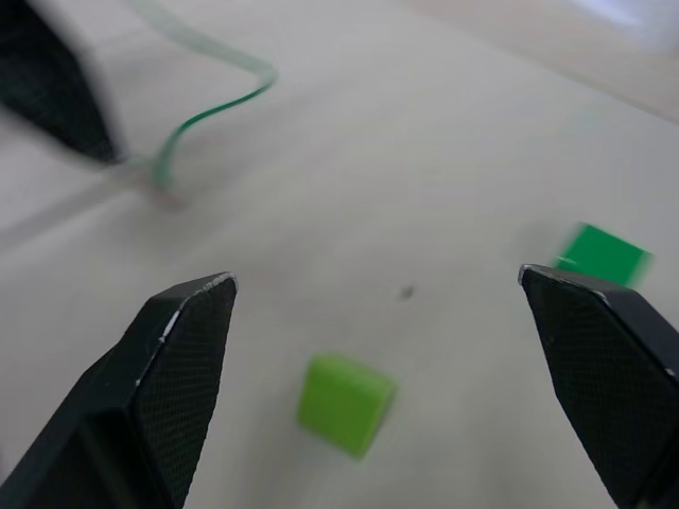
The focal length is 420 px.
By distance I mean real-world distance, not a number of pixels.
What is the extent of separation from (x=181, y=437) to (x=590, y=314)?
7.4 centimetres

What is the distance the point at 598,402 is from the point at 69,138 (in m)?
0.167

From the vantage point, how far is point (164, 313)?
70mm

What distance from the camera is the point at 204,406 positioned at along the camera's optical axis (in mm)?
79

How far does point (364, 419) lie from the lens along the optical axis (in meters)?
0.145

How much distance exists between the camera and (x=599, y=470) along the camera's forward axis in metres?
0.073

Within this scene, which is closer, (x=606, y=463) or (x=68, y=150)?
(x=606, y=463)

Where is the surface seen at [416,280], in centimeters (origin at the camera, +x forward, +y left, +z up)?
(19.4, -3.6, -1.4)

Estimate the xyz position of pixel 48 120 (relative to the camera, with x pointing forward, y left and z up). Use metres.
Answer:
(0.137, 0.098, 0.044)

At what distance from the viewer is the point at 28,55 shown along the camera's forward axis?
0.140 meters

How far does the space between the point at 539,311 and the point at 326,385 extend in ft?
0.271

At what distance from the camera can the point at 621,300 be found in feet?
0.231

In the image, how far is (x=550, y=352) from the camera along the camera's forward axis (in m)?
0.091

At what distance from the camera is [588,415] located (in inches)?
2.98

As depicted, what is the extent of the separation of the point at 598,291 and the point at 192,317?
0.239 ft

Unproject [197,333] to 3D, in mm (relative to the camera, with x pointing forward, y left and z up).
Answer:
(77, 27, -15)

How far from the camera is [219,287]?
0.092 meters

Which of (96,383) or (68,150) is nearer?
(96,383)

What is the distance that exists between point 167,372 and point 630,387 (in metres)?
0.073
